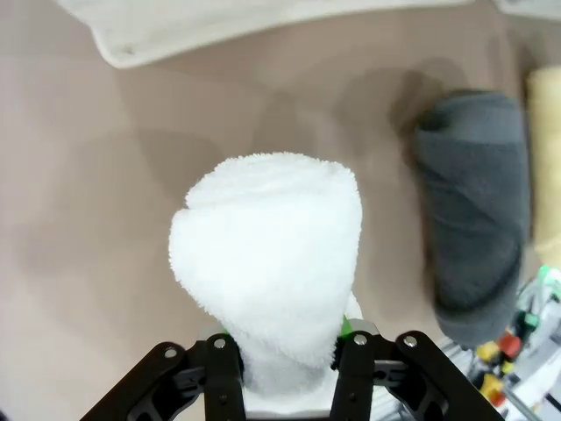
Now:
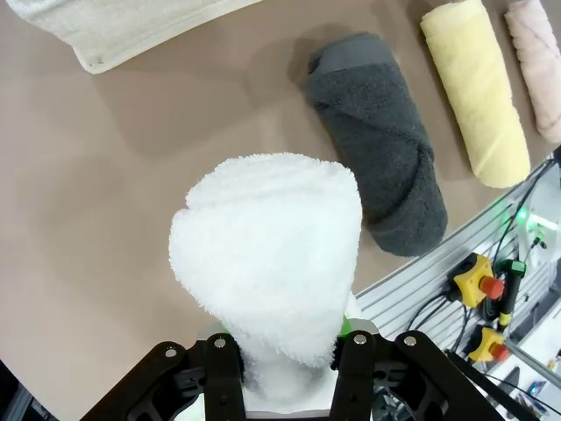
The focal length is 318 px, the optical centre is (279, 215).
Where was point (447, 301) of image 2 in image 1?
[460, 348]
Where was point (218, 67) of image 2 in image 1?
[304, 91]
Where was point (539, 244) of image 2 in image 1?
[554, 299]
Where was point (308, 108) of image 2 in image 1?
[404, 165]
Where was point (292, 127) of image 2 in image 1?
[381, 185]
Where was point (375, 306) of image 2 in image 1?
hidden
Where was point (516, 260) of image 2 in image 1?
[529, 312]
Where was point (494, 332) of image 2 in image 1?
[495, 379]
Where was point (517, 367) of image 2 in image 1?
[507, 410]
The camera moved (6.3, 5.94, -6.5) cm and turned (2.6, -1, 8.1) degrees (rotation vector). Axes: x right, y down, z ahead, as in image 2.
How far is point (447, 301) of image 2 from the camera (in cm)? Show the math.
In image 1: (460, 348)
Lens distortion: too large to triangulate
Depth ~ 57.5 cm
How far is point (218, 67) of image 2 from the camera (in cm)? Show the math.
In image 1: (304, 91)
Lens distortion: too large to triangulate
Depth ~ 25.9 cm
